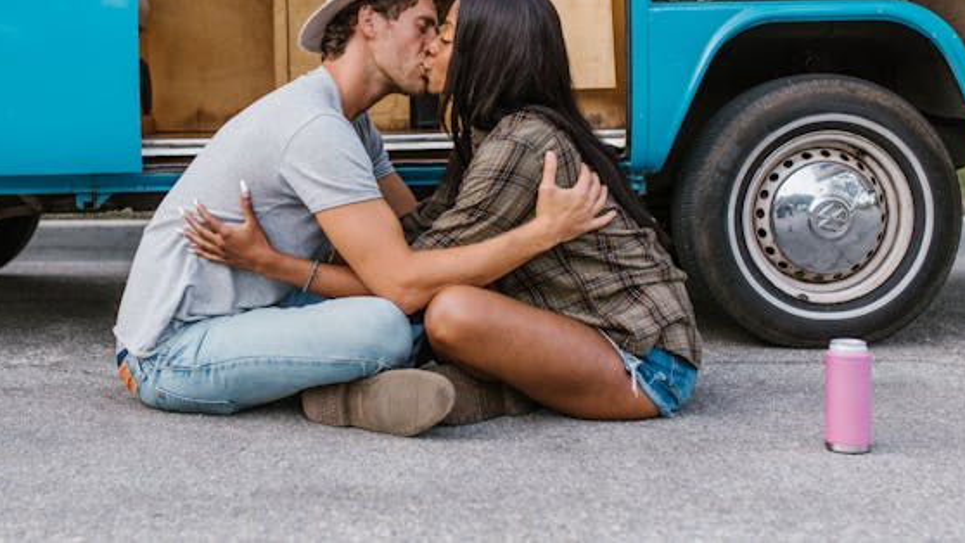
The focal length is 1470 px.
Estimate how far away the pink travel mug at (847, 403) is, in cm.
327.3
